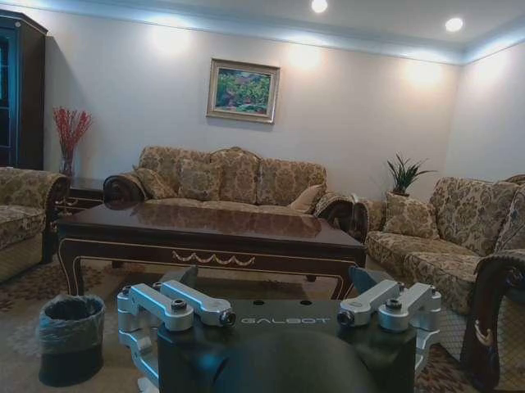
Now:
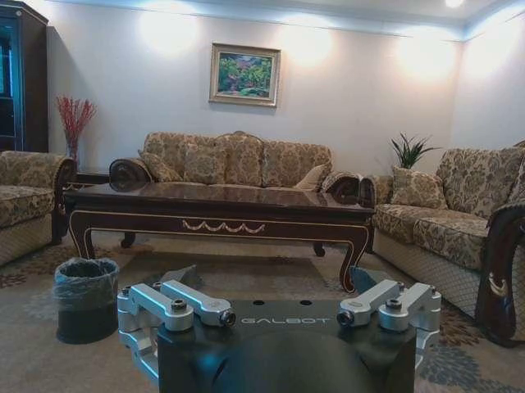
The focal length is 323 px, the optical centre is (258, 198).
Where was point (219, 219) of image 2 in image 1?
[209, 250]
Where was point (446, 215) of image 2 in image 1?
[437, 249]
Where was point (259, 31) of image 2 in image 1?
[259, 48]
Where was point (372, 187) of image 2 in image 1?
[365, 213]
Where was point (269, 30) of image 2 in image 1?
[269, 48]
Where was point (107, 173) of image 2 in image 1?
[100, 188]
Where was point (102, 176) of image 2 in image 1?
[95, 191]
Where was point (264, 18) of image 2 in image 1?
[264, 35]
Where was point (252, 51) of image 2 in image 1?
[251, 67]
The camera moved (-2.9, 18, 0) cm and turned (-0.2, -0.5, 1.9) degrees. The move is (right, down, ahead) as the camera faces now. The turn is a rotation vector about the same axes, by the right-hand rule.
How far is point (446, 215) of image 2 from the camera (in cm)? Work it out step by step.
Match in image 1: (437, 249)
Lens distortion: small
With the camera's turn undone = (437, 249) rotated by (0.2, 0.5, -1.9) degrees = (442, 242)
Shift in y = 242 - 215 = 27 px
Pixels from centre = 242 - 198 = 44 px
Depth = (focal length * move down - pixels from centre * move ahead) / shift = (323 * 18 - 44 * 0) / 27 = (5814 - 0) / 27 = 5814 / 27 = 215.3 cm
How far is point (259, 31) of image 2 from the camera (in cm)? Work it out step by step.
Match in image 1: (259, 48)
Lens distortion: small
With the camera's turn undone = (259, 48) rotated by (0.2, 0.5, -1.9) degrees = (257, 47)
Shift in y = 47 - 31 = 16 px
Pixels from centre = 47 - 198 = -151 px
Depth = (focal length * move down - pixels from centre * move ahead) / shift = (323 * 18 - (-151) * 0) / 16 = (5814 - 0) / 16 = 5814 / 16 = 363.4 cm
